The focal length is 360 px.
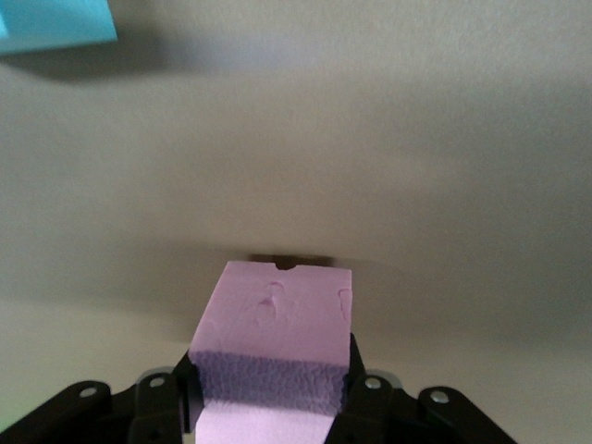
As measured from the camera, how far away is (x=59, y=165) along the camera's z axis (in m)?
0.168

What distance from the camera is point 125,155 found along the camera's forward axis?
0.165 meters

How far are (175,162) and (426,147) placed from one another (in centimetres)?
11.4

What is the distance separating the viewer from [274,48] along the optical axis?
0.142 metres

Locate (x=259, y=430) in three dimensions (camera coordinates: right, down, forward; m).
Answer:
(-0.015, 0.079, 0.137)

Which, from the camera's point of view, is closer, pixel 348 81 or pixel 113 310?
pixel 348 81

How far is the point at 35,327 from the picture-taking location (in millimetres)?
217

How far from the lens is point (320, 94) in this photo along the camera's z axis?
0.490ft

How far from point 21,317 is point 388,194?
0.737ft

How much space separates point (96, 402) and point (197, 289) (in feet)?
0.322

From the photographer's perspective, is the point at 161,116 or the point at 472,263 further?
the point at 472,263

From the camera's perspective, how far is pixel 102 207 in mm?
178

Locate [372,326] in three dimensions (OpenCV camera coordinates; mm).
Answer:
(42, 58, 207)

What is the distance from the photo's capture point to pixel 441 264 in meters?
0.186

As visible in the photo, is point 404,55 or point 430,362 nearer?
point 404,55

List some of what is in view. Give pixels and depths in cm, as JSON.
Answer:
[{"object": "pink block", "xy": [277, 314], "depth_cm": 14.3}, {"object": "loose light blue block", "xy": [55, 23], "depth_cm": 11.0}]

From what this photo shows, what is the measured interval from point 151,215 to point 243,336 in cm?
8.5

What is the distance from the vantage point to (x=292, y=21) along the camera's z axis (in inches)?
5.42
